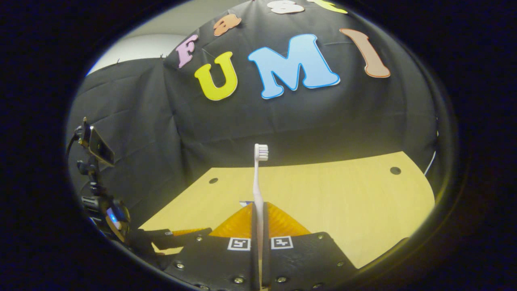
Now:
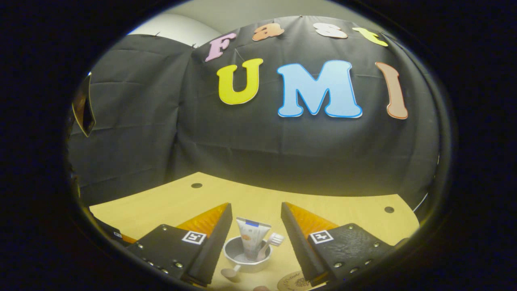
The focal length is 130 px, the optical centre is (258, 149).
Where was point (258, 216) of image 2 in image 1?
[270, 194]
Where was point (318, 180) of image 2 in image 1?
[318, 149]
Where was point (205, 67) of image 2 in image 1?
[182, 73]
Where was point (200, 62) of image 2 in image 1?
[175, 70]
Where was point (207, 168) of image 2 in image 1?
[218, 162]
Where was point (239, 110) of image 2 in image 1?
[228, 103]
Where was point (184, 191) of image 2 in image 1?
[205, 189]
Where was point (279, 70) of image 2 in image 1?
[250, 57]
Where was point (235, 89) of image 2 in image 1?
[217, 86]
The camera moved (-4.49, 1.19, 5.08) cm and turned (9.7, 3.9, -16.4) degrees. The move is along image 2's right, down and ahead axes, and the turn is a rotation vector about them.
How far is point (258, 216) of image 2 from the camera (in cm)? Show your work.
Match in image 1: (270, 194)
Lens distortion: too large to triangulate
Depth ≈ 33.6 cm
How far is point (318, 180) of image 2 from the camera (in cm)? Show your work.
Match in image 1: (318, 149)
Lens distortion: too large to triangulate
Depth ≈ 47.9 cm
